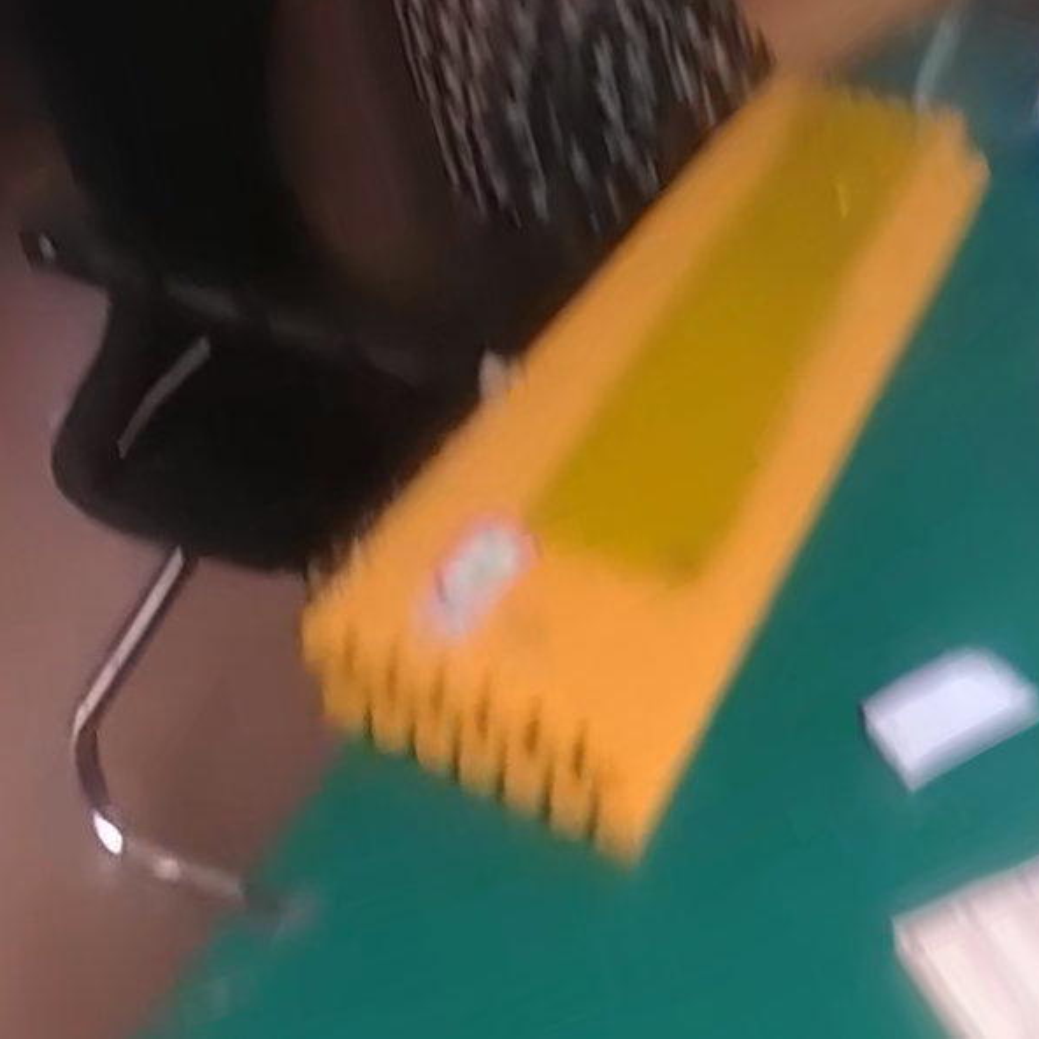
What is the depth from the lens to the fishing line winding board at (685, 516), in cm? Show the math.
Opposite edges: (834, 85), (467, 789)
True size parallel to the image plane: about 24.4 cm
Apparent size = sqrt((834 - 467)^2 + (789 - 85)^2) = 794 px
Focal length: about 1300 px
Depth = focal length * true size / apparent size = 1300 * 24.4 / 794 = 39.9 cm
